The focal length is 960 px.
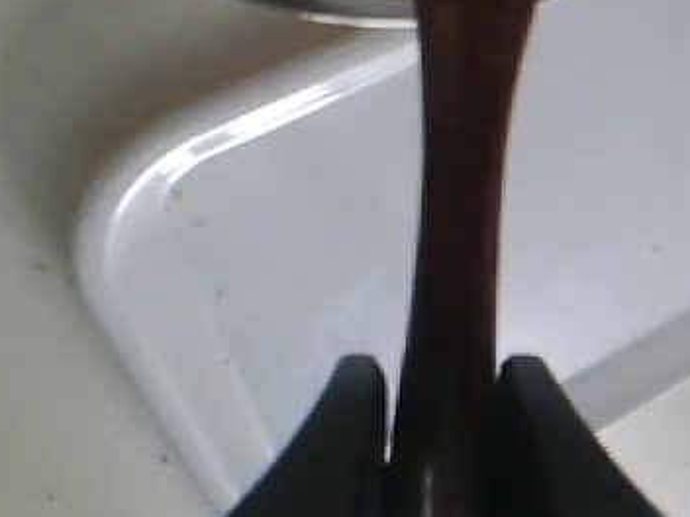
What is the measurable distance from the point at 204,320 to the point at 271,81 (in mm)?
67

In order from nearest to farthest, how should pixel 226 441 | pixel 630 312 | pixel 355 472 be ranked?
pixel 355 472 < pixel 226 441 < pixel 630 312

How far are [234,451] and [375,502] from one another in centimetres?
16.2

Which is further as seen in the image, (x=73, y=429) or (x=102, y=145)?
(x=73, y=429)

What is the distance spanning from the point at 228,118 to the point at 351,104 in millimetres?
31

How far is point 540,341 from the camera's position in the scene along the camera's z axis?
29.2 centimetres

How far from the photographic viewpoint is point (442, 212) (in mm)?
99

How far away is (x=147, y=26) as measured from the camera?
0.169m

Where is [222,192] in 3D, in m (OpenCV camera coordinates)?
(-0.025, -0.013, 0.200)

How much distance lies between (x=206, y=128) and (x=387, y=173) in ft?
0.171

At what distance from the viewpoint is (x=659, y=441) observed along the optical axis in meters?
0.385

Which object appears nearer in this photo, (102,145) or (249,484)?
(102,145)

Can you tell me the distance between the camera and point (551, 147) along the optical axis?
0.772 feet

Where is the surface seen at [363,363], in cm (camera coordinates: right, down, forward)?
(0.2, 1.2, 11.6)

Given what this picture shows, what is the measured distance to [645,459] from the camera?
389 millimetres

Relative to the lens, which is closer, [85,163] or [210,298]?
[85,163]

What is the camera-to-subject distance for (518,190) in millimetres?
241

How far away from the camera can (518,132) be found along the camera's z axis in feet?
0.743

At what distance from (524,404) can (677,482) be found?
0.352 metres

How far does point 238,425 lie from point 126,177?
0.092 metres

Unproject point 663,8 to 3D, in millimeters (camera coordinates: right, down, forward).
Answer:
(76, -59, 221)

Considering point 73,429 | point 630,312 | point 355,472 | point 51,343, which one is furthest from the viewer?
point 630,312

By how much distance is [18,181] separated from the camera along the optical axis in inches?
7.05
